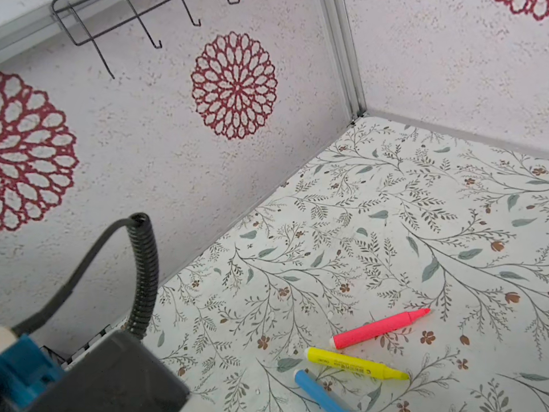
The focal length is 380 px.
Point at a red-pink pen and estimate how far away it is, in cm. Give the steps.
Pixel: (403, 319)
Edge pixels: (333, 343), (430, 311)
Size in the image = sqrt((430 - 333)**2 + (343 - 311)**2) = 102 px
Actual size ~ 11.9 cm
Distance from the camera = focal length * actual size / size in the image = 380 * 11.9 / 102 = 44.3 cm
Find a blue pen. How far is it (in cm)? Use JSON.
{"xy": [305, 381], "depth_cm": 42.8}
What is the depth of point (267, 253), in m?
0.611
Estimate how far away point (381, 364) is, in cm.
41.9
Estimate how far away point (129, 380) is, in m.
0.090
